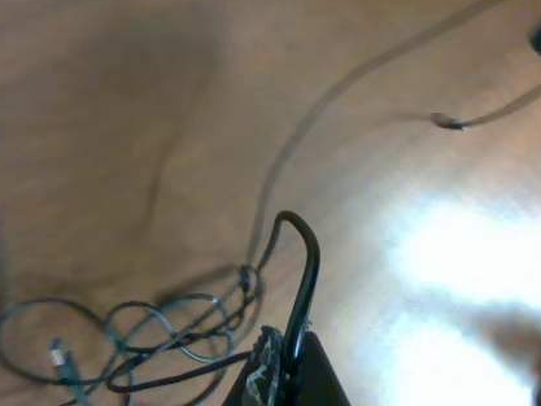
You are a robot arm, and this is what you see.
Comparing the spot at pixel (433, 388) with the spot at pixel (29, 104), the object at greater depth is the spot at pixel (433, 388).
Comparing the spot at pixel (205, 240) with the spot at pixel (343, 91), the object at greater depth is the spot at pixel (343, 91).
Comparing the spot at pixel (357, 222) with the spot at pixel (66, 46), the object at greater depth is the spot at pixel (357, 222).
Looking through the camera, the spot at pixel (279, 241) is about 38.8 cm away.
